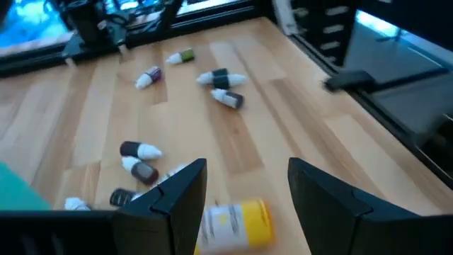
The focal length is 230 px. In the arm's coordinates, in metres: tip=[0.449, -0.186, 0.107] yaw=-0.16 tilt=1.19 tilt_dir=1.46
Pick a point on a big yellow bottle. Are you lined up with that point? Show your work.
Big yellow bottle: pixel (236, 229)
Spot straight below the gripper: (255, 240)
Offset right in the picture: about -0.013 m
Offset up in the picture: about 0.006 m
Picture right, in the arm's axes = (cos(yaw), sin(yaw)) = (cos(-0.16), sin(-0.16)) = (0.987, -0.159)
Picture up, in the arm's axes = (-sin(yaw), cos(yaw)) = (0.159, 0.987)
Move = offset right * picture right + offset up * picture up = -0.013 * (0.987, -0.159) + 0.006 * (0.159, 0.987) = (-0.012, 0.008) m
New position = tip + move = (0.449, -0.186) + (-0.012, 0.008) = (0.437, -0.178) m
Distance to move = sqrt((-0.012)^2 + 0.008^2) = 0.014 m
Lined up (within 0.02 m)? 0.014 < 0.02, so yes
